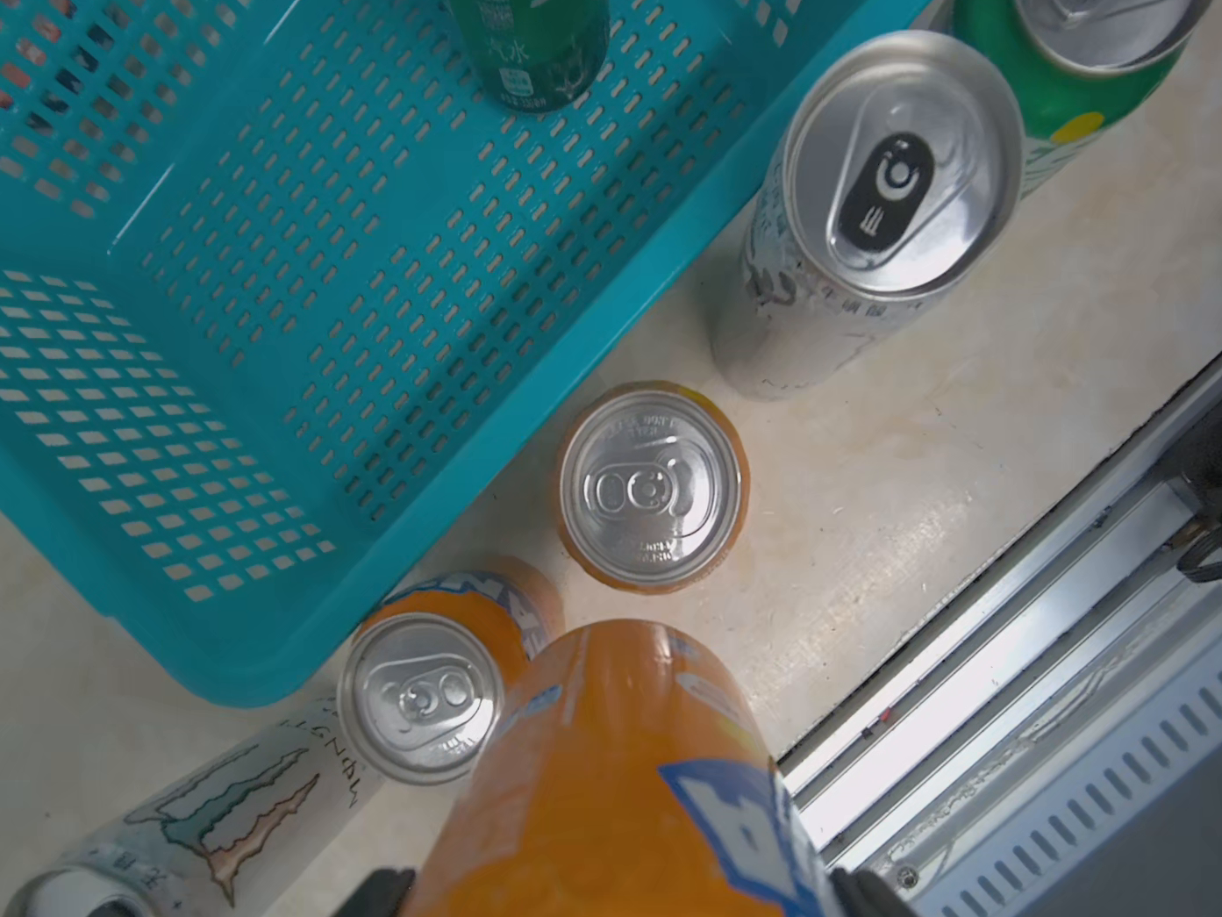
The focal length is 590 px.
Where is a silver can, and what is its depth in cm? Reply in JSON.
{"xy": [891, 189], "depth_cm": 13.6}
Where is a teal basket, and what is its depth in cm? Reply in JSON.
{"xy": [230, 284], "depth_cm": 28.6}
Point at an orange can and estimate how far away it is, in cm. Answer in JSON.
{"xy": [622, 906], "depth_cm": 5.8}
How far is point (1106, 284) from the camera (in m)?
0.265
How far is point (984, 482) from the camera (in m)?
0.277
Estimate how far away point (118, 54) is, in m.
0.245
